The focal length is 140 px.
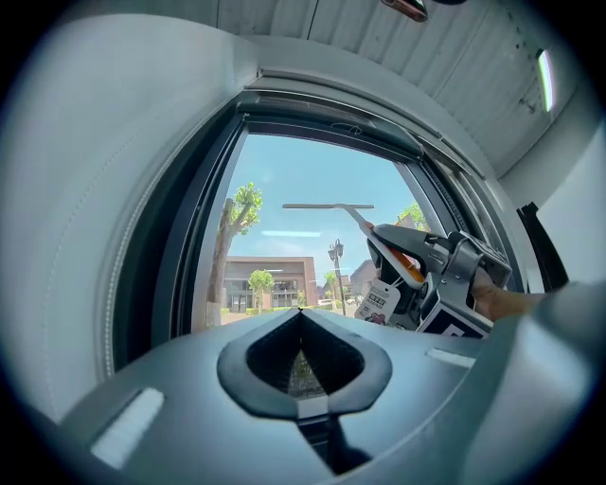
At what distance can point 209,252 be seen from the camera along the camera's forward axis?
20.0cm

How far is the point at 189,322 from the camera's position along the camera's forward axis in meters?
0.137

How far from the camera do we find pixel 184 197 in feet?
0.590

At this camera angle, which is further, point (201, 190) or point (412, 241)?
point (201, 190)

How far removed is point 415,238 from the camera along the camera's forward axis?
149 mm

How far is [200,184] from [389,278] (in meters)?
0.312

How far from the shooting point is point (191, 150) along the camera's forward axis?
0.642 feet

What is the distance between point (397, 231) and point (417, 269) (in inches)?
2.12

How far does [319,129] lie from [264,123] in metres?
0.179

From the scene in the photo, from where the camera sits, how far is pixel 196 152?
207mm

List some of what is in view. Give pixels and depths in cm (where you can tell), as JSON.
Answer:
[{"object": "squeegee", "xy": [327, 206]}, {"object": "tag", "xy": [380, 301], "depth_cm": 13.9}]

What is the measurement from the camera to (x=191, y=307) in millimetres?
147

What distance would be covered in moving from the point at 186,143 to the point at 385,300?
393 mm

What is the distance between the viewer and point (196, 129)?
8.36 inches

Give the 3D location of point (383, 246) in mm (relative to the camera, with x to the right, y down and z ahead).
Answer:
(107, 10, 176)

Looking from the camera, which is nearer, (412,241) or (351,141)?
(412,241)

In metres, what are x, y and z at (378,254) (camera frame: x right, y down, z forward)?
(0.107, 0.021, 0.187)

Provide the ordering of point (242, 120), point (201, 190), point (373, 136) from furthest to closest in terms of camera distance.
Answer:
point (373, 136)
point (242, 120)
point (201, 190)
